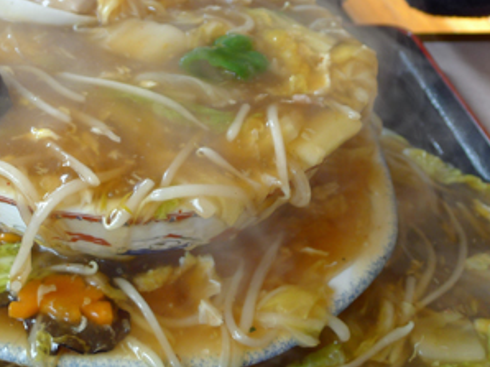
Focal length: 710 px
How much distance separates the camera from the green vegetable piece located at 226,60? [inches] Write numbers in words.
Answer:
eleven inches
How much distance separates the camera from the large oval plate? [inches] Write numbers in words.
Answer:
ten inches
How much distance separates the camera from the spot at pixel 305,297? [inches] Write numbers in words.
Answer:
eleven inches
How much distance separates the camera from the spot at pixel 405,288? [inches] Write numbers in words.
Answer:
twelve inches
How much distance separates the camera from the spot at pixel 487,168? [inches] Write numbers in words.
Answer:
fifteen inches
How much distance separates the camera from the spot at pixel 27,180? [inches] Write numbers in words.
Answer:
nine inches
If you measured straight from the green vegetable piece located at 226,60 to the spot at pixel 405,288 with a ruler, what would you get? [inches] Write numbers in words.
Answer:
five inches
